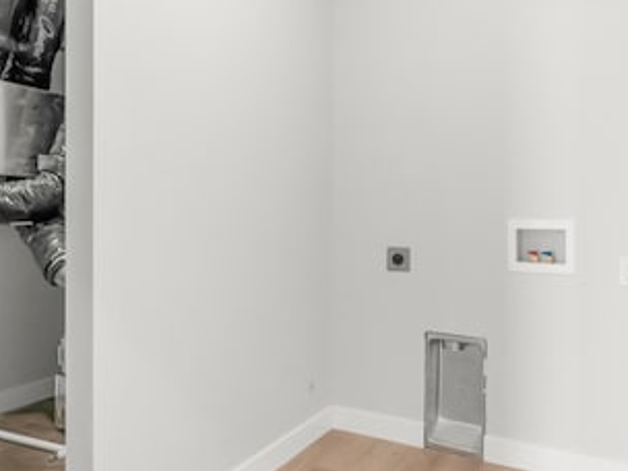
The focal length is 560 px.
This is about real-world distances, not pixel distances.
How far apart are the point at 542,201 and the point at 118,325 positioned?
1827 millimetres

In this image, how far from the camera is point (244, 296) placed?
2.36m

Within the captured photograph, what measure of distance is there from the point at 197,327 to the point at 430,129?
147 centimetres

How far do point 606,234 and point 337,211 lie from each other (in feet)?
4.25

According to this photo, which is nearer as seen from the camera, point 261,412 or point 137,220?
point 137,220

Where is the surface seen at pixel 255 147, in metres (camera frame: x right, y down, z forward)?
(-0.25, -0.37, 2.42)

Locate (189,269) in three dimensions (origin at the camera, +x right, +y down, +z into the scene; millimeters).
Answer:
(-455, 127, 2042)

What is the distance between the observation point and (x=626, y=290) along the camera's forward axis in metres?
2.30

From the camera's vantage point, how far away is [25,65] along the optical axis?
297 cm

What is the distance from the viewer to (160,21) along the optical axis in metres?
1.90

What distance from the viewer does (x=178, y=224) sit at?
6.54 feet

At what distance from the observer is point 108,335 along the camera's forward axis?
67.1 inches

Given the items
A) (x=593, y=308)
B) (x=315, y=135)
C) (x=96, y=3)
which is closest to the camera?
(x=96, y=3)

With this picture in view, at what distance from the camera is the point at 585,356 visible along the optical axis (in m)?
2.37

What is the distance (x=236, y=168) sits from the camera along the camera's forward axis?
230 centimetres

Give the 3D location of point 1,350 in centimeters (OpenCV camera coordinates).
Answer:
(-188, 69, 337)

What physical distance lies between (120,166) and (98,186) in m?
0.11

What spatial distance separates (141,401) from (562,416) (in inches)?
69.9

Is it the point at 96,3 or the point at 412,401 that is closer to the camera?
the point at 96,3

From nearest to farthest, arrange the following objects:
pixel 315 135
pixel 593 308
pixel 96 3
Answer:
pixel 96 3
pixel 593 308
pixel 315 135

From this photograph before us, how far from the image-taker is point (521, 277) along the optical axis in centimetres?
251

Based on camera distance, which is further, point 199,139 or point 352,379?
point 352,379

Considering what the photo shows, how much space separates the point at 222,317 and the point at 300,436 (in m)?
0.87
